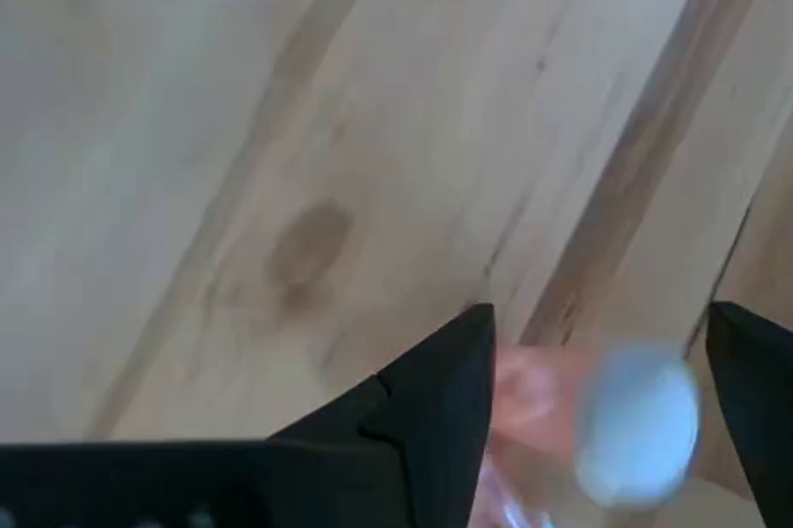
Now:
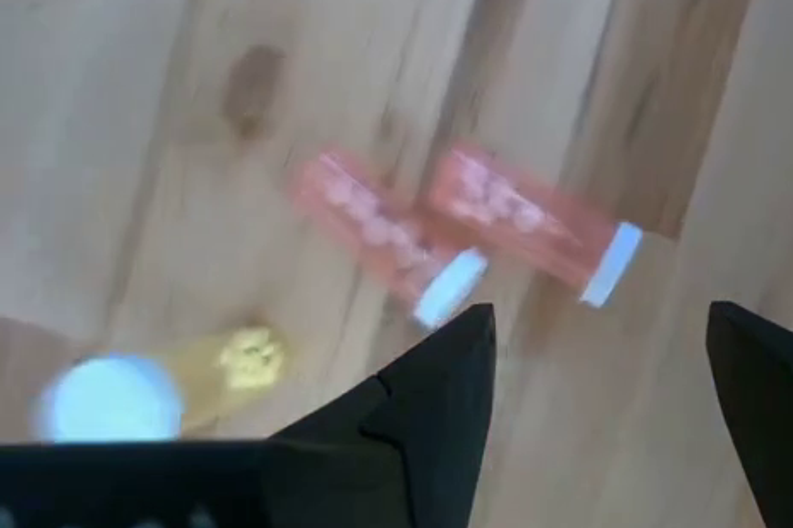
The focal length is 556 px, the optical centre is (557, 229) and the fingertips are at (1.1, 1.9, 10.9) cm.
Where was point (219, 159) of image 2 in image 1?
[253, 328]
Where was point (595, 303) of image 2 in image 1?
out of view
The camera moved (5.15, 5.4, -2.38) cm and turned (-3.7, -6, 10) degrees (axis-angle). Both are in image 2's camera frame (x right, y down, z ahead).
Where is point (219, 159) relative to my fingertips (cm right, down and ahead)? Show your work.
Match in image 1: (253, 328)
Lens distortion: small
With the camera's turn undone = (253, 328) rotated by (3.7, 6, -10) degrees = (345, 331)
Shift in y = 331 - 159 = 172 px
Pixels from centre = 331 - 229 = 102 px
Depth = (focal length * move down - pixels from centre * move ahead) / shift = (556 * 5.4 - 102 * (-2.38)) / 172 = (3002.4 - (-242.76)) / 172 = 3245.16 / 172 = 18.9 cm
Right of the camera = (x - centre x) * depth / focal length = (219 - 557) * 18.9 / 556 = -11.5 cm
Down from the camera = (y - centre y) * depth / focal length = (159 - 229) * 18.9 / 556 = -2.4 cm
Offset = (right, down, depth) - fingertips = (-11.5, -2.4, 18.9) - (1.1, 1.9, 10.9) = (-12.6, -4.3, 8.0) cm
Between the fingers? no
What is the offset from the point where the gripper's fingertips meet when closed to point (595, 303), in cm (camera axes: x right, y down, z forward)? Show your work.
Match in image 1: out of view, so can't triangulate
Estimated depth: about 17.2 cm
Right of the camera = (x - centre x) * depth / focal length = (595 - 557) * 17.2 / 556 = 1.2 cm
Down from the camera = (y - centre y) * depth / focal length = (303 - 229) * 17.2 / 556 = 2.3 cm
Offset = (right, down, depth) - fingertips = (1.2, 2.3, 17.2) - (1.1, 1.9, 10.9) = (0.1, 0.4, 6.3) cm
Between the fingers? no
